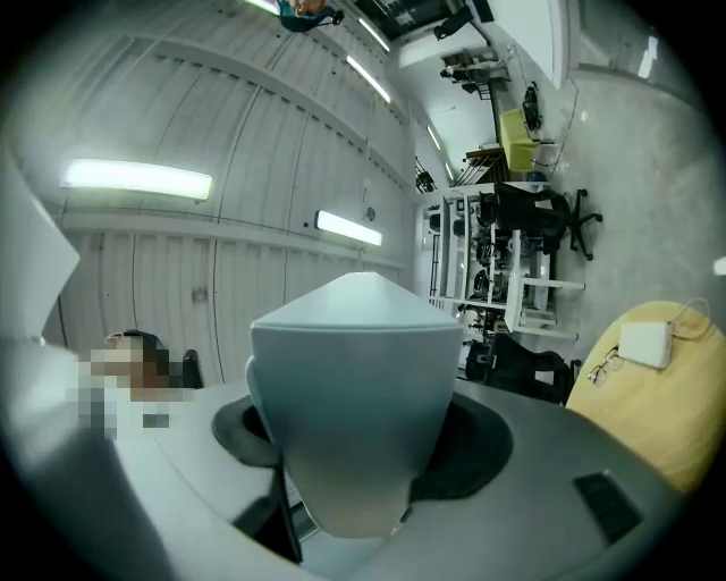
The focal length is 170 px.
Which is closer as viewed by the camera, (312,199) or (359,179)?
(312,199)

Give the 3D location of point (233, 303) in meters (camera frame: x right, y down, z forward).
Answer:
(-1.279, 0.160, 1.459)

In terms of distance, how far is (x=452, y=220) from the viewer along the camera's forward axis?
3.131m

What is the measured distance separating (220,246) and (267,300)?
726 millimetres

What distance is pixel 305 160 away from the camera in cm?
185.8

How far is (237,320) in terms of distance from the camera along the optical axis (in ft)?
4.920

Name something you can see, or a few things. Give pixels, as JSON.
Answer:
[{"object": "folder", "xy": [351, 387]}, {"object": "small white box", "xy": [643, 342]}]

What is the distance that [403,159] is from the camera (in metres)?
3.586

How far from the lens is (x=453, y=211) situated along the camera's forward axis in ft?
10.089

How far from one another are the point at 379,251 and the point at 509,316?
2.351 m

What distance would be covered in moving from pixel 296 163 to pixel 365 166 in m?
1.258

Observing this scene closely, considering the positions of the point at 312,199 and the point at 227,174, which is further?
the point at 312,199

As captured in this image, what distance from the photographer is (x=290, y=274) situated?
6.345ft

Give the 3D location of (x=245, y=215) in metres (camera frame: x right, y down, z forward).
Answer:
(-1.180, -0.732, 1.460)

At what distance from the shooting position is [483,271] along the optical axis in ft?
7.939

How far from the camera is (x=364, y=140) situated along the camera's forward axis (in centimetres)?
232.0

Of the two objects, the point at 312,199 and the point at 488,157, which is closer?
the point at 312,199

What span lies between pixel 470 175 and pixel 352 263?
6452 millimetres
